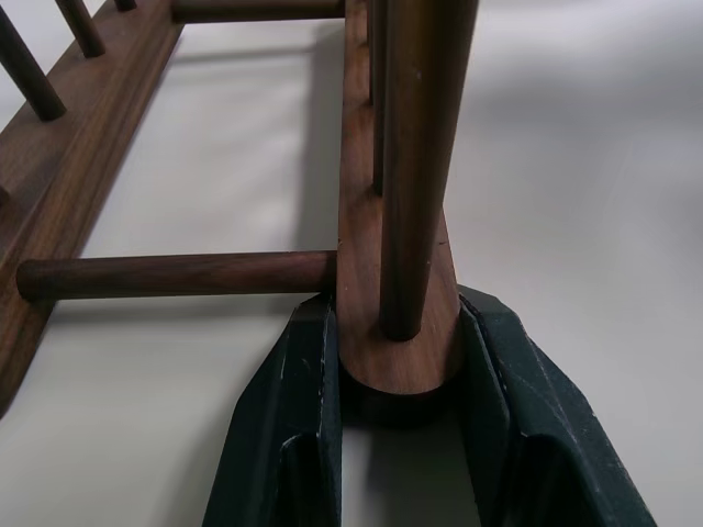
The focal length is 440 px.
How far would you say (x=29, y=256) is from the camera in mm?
104

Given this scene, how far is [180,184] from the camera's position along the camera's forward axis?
14.6 centimetres

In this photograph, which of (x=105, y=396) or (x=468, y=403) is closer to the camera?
(x=468, y=403)

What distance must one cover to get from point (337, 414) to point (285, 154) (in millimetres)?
100

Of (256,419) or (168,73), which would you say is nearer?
(256,419)

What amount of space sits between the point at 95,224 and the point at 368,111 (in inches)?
3.65

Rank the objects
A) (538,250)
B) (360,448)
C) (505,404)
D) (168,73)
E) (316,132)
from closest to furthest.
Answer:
1. (505,404)
2. (360,448)
3. (538,250)
4. (316,132)
5. (168,73)

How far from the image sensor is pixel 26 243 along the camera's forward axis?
0.105 m

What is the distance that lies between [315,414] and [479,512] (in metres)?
0.034

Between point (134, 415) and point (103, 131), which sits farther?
point (103, 131)

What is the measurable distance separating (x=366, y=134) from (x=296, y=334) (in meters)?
0.067

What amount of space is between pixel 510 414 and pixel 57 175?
128 millimetres

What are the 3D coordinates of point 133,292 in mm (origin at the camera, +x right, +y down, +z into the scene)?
(-50, 6, 97)

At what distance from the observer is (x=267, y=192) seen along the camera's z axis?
0.136 m

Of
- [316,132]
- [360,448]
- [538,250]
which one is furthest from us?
[316,132]

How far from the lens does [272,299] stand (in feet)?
0.354

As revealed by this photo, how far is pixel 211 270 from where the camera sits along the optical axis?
0.309 ft

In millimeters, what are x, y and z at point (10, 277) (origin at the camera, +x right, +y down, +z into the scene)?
(-79, 3, 98)

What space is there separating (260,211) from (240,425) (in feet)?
0.261

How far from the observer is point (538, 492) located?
6.1 cm

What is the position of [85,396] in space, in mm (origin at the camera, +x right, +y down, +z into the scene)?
(-61, 30, 98)

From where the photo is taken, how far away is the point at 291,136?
0.509 ft

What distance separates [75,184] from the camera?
12.4 cm
